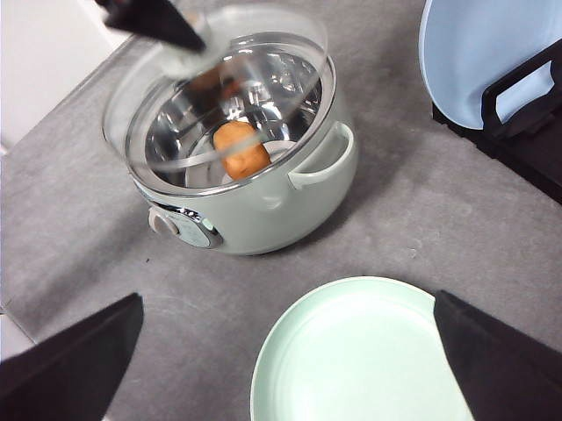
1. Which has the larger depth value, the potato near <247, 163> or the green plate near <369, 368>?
Between the green plate near <369, 368> and the potato near <247, 163>, the one that lies farther from the camera is the potato.
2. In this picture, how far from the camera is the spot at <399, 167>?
From where the picture was taken, the spot at <399, 167> is about 47.3 centimeters away.
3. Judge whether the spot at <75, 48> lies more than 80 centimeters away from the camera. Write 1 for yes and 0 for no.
1
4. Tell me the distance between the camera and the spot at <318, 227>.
The range from the camera to the spot at <318, 227> is 46.0 centimeters.
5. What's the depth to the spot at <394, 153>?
From the look of it, the spot at <394, 153> is 48.6 centimeters from the camera.
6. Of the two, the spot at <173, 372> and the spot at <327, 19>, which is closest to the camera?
Of the spot at <173, 372> and the spot at <327, 19>, the shallower in depth is the spot at <173, 372>.
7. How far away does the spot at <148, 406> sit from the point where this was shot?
The spot at <148, 406> is at a depth of 40.4 centimeters.
